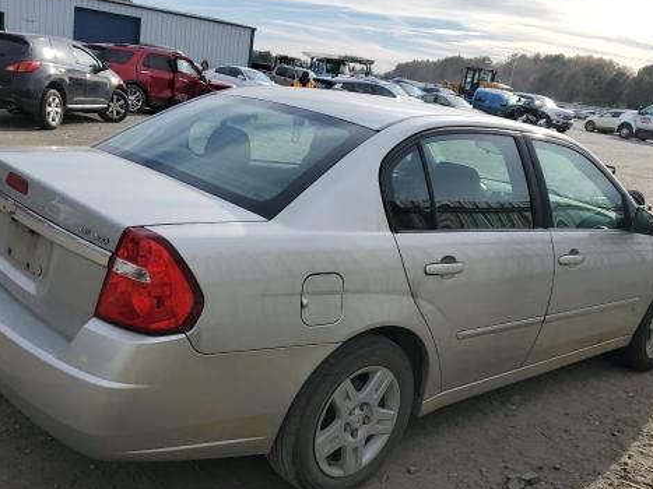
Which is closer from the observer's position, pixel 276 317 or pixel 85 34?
pixel 276 317

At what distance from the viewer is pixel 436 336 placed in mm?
3246

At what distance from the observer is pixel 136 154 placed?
3.52 meters

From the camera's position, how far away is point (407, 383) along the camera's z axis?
127 inches

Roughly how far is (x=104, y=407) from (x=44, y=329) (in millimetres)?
482

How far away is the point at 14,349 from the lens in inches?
105

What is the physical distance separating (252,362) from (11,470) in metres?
1.23

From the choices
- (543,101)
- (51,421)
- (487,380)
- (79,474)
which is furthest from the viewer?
(543,101)

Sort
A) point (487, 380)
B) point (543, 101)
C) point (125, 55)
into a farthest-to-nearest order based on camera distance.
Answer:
point (543, 101) > point (125, 55) > point (487, 380)

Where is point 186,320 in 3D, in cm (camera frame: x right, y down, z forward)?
(-45, 25, 244)

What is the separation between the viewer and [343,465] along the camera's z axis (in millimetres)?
3101

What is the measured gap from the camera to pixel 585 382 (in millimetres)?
4763

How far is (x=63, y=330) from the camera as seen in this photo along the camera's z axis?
2623 mm

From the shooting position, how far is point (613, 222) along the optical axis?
436 centimetres

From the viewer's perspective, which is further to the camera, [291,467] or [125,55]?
[125,55]

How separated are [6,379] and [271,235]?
1103 mm

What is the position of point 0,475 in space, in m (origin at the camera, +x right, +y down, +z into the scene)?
(-1.30, 0.93, 3.00)

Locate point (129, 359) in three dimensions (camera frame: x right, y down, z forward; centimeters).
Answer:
(-62, 36, 238)

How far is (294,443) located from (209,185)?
1.08 m

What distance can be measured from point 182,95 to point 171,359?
693 inches

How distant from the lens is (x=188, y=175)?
3.19m

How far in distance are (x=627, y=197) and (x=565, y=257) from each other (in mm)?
888

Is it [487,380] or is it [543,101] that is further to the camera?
[543,101]
